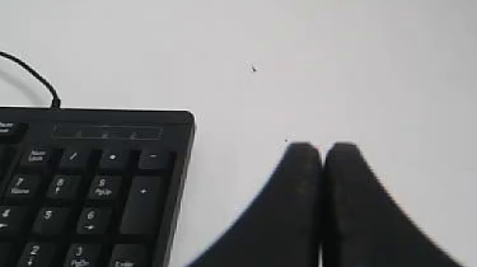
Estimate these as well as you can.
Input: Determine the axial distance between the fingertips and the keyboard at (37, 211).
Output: Roughly 15.0 centimetres.
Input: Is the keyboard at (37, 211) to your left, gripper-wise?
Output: Yes.
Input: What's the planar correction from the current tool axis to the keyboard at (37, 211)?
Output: 12.9 centimetres left; 10.2 centimetres down.
